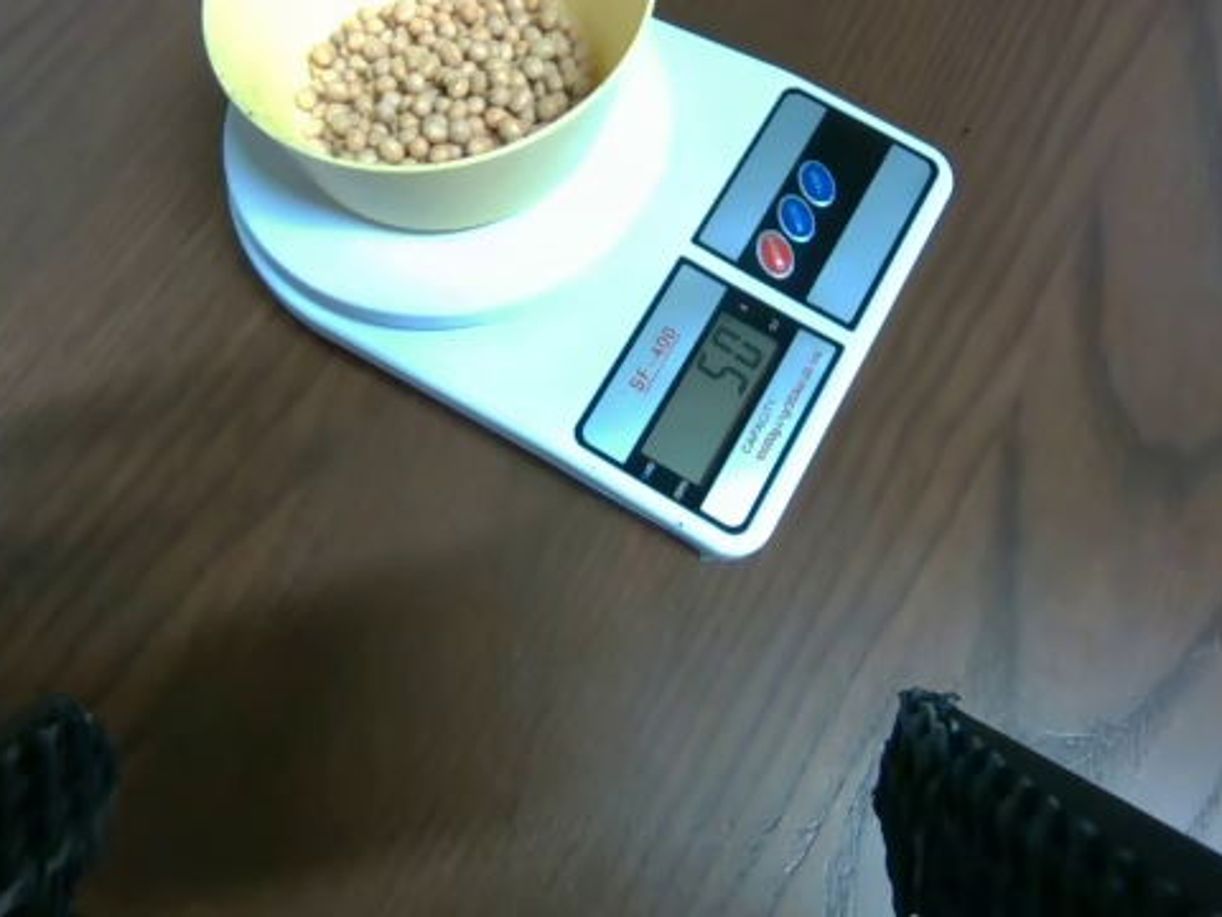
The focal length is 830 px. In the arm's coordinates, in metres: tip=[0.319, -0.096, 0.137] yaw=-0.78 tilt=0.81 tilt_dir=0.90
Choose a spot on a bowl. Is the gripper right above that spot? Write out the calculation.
Bowl: at (449, 189)
Going straight down, the gripper lands at: (554, 759)
Offset right in the image ≈ -0.021 m
Offset up in the image ≈ 0.137 m
Image right, in the arm's axes = (cos(yaw), sin(yaw)) = (cos(-0.78), sin(-0.78)) = (0.711, -0.703)
Image up, in the arm's axes = (-sin(yaw), cos(yaw)) = (0.703, 0.711)
Move = offset right × image right + offset up × image up = -0.021 × (0.711, -0.703) + 0.137 × (0.703, 0.711) = (0.081, 0.112) m
Target = tip + move = (0.319, -0.096) + (0.081, 0.112) = (0.400, 0.016) m
Distance to move = √(0.081² + 0.112²) = 0.138 m
Lined up (within 0.02 m)? 0.138 ≥ 0.02, so no
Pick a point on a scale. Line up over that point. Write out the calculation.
Scale: at (523, 383)
Going straight down, the gripper lands at: (554, 759)
Offset right in the image ≈ -0.007 m
Offset up in the image ≈ 0.105 m
Image right, in the arm's axes = (cos(yaw), sin(yaw)) = (cos(-0.78), sin(-0.78)) = (0.711, -0.703)
Image up, in the arm's axes = (-sin(yaw), cos(yaw)) = (0.703, 0.711)
Move = offset right × image right + offset up × image up = -0.007 × (0.711, -0.703) + 0.105 × (0.703, 0.711) = (0.069, 0.080) m
Target = tip + move = (0.319, -0.096) + (0.069, 0.080) = (0.388, -0.016) m
Distance to move = √(0.069² + 0.080²) = 0.106 m
Lined up already (within 0.02 m)? 0.106 ≥ 0.02, so no
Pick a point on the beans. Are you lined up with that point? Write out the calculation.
Beans: at (449, 64)
Going straight down, the gripper lands at: (554, 759)
Offset right in the image ≈ -0.027 m
Offset up in the image ≈ 0.199 m
Image right, in the arm's axes = (cos(yaw), sin(yaw)) = (cos(-0.78), sin(-0.78)) = (0.711, -0.703)
Image up, in the arm's axes = (-sin(yaw), cos(yaw)) = (0.703, 0.711)
Move = offset right × image right + offset up × image up = -0.027 × (0.711, -0.703) + 0.199 × (0.703, 0.711) = (0.121, 0.160) m
Target = tip + move = (0.319, -0.096) + (0.121, 0.160) = (0.440, 0.064) m
Distance to move = √(0.121² + 0.160²) = 0.201 m
Lined up (within 0.02 m)? 0.201 ≥ 0.02, so no
